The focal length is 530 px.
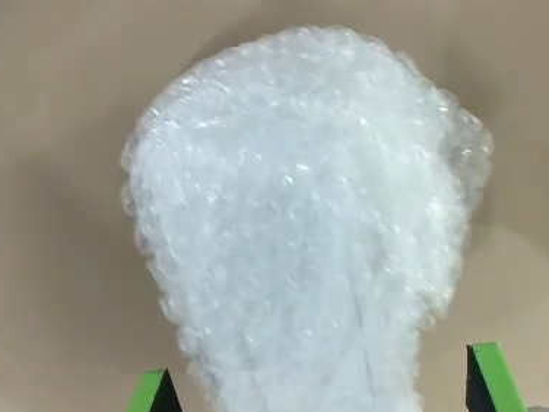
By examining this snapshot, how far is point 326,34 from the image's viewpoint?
0.368 feet

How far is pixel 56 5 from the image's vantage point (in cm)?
16.7

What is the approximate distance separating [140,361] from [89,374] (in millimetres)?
26

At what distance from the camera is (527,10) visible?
182mm

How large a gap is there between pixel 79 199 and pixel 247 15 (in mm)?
92

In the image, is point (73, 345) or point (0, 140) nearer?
point (0, 140)

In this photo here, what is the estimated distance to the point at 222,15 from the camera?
17.5cm

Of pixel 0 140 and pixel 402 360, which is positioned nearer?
pixel 402 360

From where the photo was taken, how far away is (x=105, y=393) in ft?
0.74

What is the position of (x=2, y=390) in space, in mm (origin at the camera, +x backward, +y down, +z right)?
(-222, 87, -132)

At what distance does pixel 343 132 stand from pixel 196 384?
0.16 meters

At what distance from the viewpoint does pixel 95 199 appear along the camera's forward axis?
0.19 m

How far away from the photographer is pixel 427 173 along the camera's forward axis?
0.384ft

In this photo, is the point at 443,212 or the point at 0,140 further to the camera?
the point at 0,140

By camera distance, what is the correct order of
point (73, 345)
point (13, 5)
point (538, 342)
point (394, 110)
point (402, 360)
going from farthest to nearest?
point (538, 342), point (73, 345), point (13, 5), point (402, 360), point (394, 110)

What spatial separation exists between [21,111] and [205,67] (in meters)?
0.10

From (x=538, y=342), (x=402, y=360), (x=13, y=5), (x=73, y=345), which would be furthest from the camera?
(x=538, y=342)

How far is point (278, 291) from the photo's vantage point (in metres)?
0.12

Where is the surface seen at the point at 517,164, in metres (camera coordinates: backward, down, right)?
(-0.205, -0.018, 0.101)

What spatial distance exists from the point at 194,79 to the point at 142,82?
7.5cm

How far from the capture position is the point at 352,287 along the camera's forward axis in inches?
4.91

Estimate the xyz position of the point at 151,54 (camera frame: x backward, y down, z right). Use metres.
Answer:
(-0.177, -0.053, -0.043)

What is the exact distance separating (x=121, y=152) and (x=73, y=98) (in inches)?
1.05
